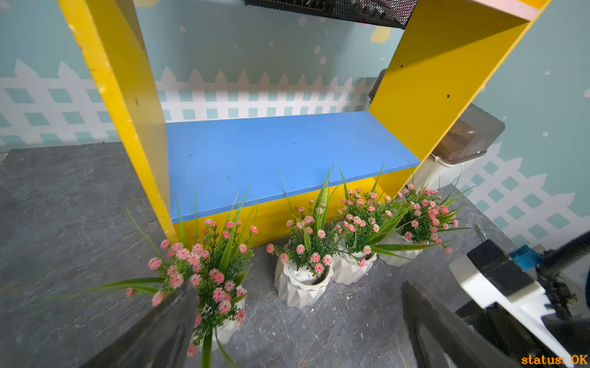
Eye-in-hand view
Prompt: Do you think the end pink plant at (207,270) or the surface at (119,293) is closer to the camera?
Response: Pretty sure it's the end pink plant at (207,270).

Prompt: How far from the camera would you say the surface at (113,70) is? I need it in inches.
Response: Roughly 5.5 in from the viewpoint.

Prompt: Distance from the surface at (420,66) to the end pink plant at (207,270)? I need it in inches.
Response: About 20.4 in, straight-line.

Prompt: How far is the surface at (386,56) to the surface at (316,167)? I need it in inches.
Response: Roughly 23.0 in.

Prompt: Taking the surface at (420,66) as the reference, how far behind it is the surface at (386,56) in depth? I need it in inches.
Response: Depth difference is 11.4 in.

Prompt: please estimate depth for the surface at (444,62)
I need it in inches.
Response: 15.4 in.

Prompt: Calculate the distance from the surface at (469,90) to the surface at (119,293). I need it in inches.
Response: It's about 25.6 in.

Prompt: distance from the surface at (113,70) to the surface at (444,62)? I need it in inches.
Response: Around 19.5 in, point to point.

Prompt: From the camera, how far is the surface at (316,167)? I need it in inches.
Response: The depth is 14.8 in.

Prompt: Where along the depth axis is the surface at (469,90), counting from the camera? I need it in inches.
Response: It's 14.2 in away.

